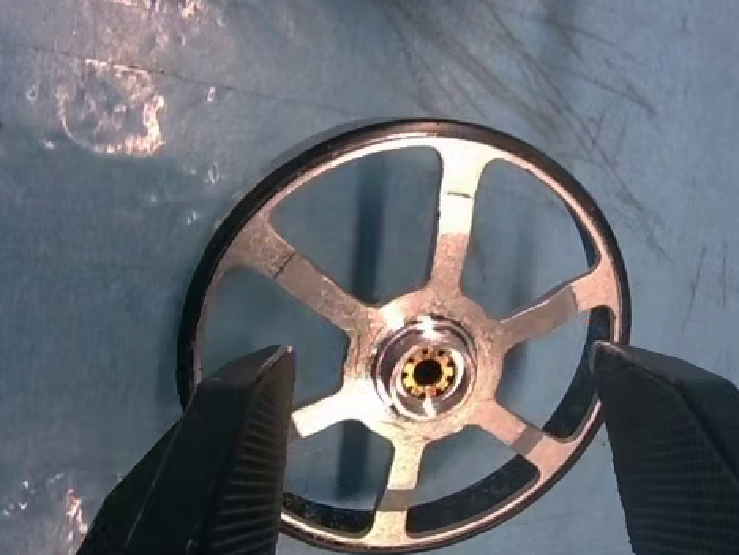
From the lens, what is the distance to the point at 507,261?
0.157 metres

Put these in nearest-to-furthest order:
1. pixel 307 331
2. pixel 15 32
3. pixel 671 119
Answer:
pixel 15 32
pixel 307 331
pixel 671 119

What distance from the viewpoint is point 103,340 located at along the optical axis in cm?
11.8

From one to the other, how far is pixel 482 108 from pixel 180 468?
0.364 feet

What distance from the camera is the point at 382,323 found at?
0.358 ft

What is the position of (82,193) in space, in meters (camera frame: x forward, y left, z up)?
(0.114, 0.053, 0.015)

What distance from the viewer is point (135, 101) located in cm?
11.6

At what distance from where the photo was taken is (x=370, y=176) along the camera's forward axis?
137 mm

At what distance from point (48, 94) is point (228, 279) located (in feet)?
0.151

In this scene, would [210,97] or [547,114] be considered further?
[547,114]

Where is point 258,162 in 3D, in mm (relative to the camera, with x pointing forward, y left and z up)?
(127, 22, 23)

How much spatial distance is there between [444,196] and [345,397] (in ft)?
0.140

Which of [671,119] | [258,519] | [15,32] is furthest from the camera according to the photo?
[671,119]

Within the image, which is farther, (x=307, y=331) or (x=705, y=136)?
(x=705, y=136)

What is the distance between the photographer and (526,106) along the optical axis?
0.154m

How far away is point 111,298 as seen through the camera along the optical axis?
0.118m

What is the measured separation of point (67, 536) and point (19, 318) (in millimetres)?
44

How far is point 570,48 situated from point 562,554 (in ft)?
0.462

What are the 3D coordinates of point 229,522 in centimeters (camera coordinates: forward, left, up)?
(6.9, 1.6, -2.8)

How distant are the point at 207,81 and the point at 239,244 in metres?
0.033

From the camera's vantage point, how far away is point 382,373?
110 millimetres

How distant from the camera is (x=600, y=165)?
16.8 cm
